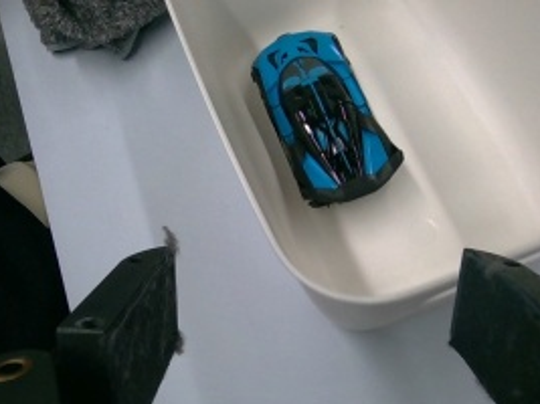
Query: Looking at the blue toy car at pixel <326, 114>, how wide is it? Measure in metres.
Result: 0.065 metres
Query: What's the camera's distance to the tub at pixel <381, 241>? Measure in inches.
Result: 11.8 inches
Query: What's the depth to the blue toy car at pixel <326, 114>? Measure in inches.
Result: 11.4 inches
